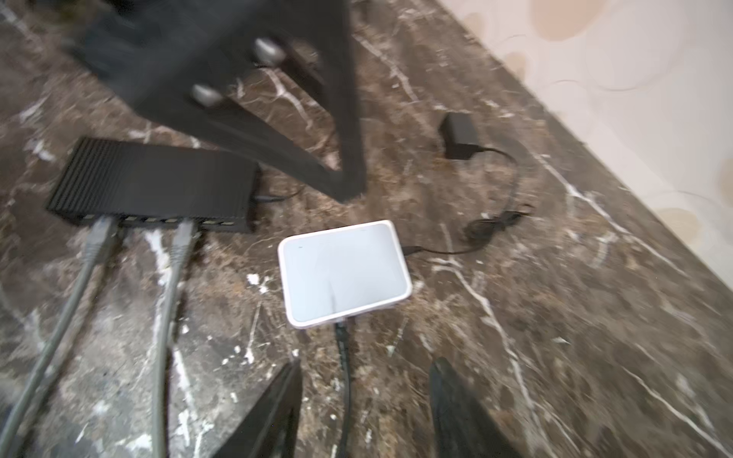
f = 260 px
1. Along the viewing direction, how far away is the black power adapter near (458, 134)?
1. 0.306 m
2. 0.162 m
1
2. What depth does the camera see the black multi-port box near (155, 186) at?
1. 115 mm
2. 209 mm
2
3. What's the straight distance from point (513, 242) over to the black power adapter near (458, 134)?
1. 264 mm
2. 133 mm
2
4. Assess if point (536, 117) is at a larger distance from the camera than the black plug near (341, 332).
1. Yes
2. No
1
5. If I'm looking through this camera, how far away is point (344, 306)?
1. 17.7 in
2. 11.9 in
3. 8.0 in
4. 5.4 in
3
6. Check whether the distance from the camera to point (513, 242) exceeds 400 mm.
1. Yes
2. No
2
